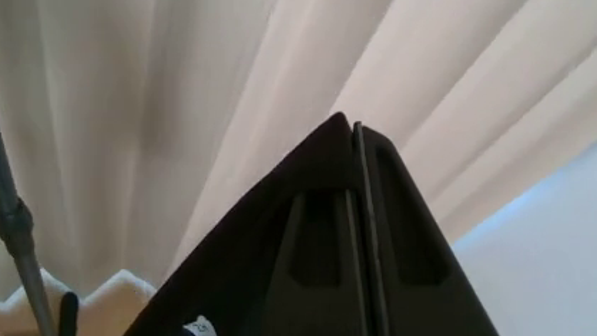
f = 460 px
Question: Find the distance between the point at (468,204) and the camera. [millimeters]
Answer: 1161 mm.

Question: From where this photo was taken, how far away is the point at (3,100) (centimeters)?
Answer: 62.7 cm.

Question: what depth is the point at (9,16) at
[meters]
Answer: 0.503 m.

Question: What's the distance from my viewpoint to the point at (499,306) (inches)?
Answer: 42.9 in.

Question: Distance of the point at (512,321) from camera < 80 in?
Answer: Yes.

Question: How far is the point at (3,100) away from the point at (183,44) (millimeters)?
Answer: 265 mm.

